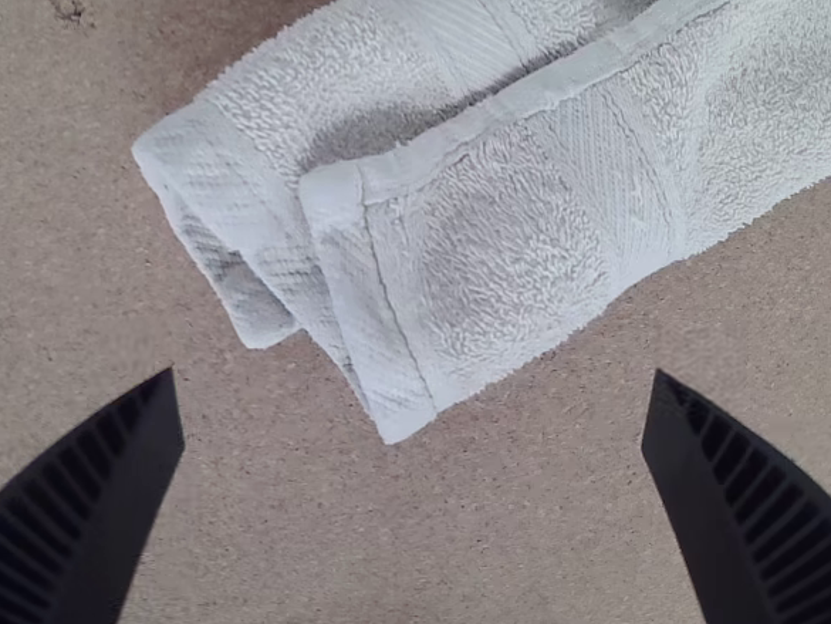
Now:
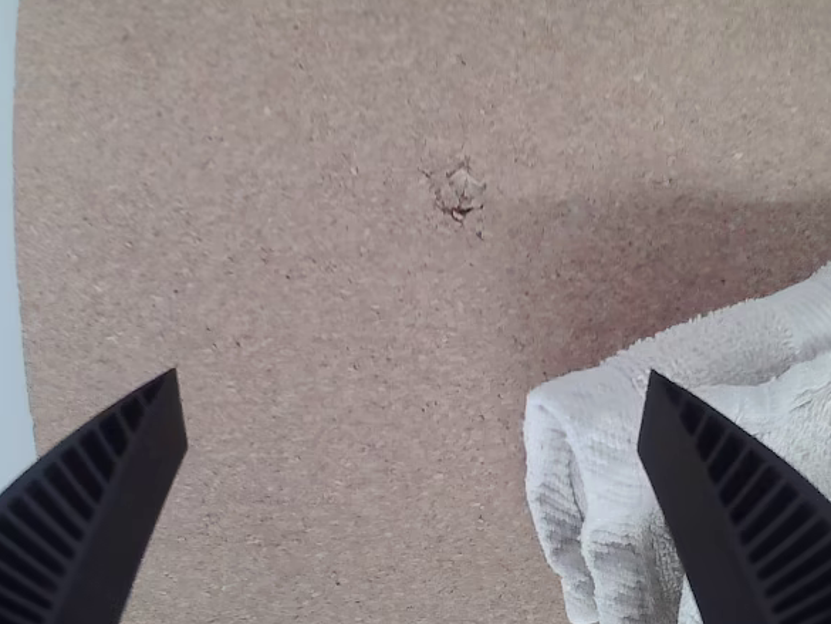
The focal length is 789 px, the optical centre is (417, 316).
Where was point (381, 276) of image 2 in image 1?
[27, 81]
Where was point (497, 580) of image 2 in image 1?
[181, 322]
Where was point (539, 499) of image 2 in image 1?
[186, 231]
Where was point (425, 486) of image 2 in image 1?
[94, 245]
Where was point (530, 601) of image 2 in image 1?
[222, 338]
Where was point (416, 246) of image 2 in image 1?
[48, 49]
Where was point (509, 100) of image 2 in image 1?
out of view
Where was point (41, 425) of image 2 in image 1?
out of view
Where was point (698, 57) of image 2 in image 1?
out of view
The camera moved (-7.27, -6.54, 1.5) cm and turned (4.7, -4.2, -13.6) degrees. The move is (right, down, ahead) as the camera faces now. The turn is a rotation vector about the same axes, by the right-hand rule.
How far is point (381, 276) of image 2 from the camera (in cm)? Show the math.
Same point in image 1: (27, 81)
Lens distortion: too large to triangulate
Depth by eye ≈ 18.9 cm
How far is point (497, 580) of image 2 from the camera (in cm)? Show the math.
Same point in image 1: (181, 322)
Lens distortion: too large to triangulate
Depth by eye ≈ 20.0 cm
